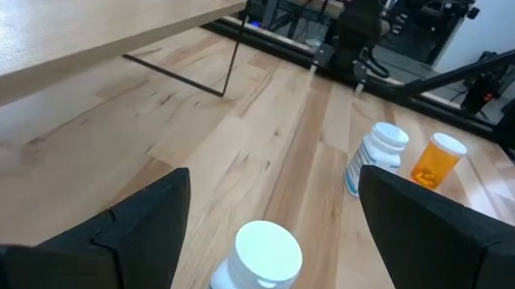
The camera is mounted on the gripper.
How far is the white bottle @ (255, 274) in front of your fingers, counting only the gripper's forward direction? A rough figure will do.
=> 3 centimetres
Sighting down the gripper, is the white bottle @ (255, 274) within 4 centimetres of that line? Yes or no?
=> No
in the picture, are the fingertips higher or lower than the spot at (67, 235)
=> Higher
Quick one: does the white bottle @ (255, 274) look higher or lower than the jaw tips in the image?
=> Lower
